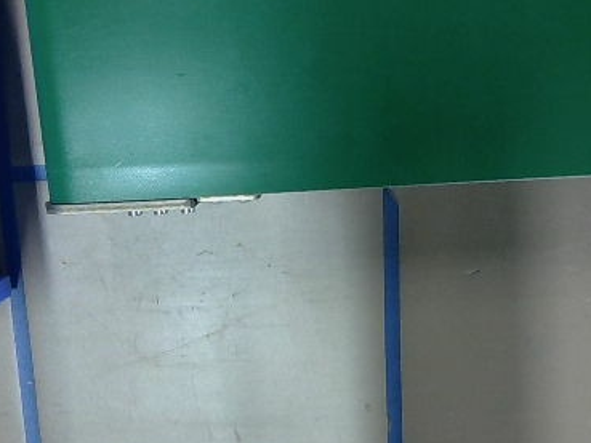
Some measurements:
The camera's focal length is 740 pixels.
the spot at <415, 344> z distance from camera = 0.482 meters
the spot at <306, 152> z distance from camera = 0.391 meters
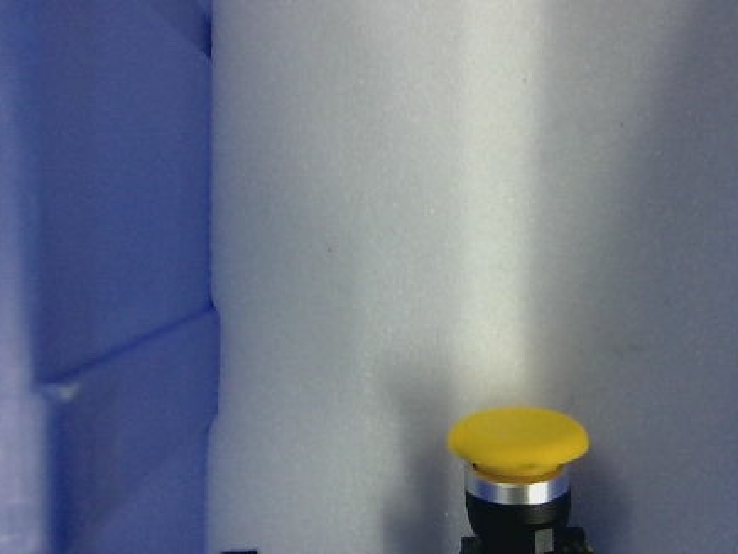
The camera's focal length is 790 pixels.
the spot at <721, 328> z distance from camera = 0.233 meters
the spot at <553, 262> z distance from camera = 0.234 meters
